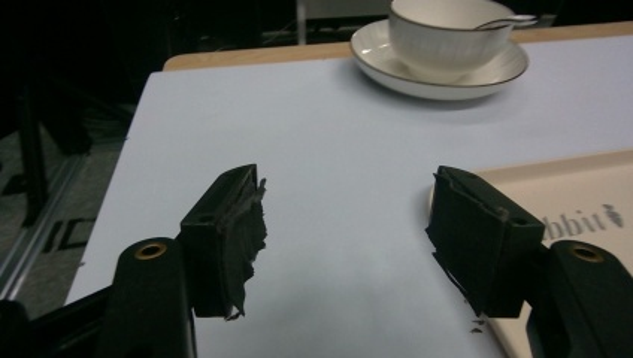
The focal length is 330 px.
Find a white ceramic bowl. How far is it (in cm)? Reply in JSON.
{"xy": [441, 46], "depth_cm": 27.9}
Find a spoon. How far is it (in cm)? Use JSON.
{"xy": [517, 20], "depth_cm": 29.0}
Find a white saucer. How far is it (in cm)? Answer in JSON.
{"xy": [465, 85], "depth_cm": 28.0}
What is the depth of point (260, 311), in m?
0.169
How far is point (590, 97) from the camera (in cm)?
33.0
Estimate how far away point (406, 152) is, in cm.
26.4
